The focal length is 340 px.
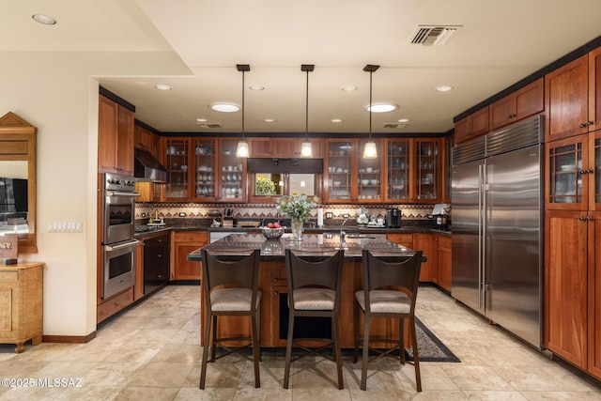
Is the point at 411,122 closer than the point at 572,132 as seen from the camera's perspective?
No

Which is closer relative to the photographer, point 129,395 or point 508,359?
point 129,395

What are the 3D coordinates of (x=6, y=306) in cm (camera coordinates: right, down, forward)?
(-256, 92, 295)

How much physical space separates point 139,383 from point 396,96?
12.2ft

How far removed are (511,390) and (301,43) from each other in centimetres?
302

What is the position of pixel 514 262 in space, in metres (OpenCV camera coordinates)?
(2.10, 0.61, 3.34)

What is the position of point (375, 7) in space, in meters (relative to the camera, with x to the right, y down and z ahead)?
(0.48, -1.23, 2.16)

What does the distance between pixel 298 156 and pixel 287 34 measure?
3.50m

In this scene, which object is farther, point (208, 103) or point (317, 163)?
point (317, 163)

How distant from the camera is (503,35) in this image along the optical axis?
98.1 inches

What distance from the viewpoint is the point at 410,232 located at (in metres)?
5.57

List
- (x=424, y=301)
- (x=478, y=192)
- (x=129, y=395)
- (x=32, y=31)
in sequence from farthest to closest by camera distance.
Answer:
(x=424, y=301), (x=478, y=192), (x=32, y=31), (x=129, y=395)

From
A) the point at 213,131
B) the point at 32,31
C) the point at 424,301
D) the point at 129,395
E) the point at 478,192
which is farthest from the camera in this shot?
the point at 213,131

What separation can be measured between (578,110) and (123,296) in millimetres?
4872

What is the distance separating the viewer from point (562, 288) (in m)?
2.80

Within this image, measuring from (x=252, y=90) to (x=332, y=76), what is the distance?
0.96 meters

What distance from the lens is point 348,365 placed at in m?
2.80

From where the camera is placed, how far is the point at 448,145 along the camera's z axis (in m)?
5.86

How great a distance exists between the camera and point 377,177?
19.9 ft

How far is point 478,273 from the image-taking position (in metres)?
3.95

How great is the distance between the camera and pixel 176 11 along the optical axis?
2.20 metres

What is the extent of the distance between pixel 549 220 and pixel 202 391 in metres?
3.15

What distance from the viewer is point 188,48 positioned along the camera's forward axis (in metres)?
2.74
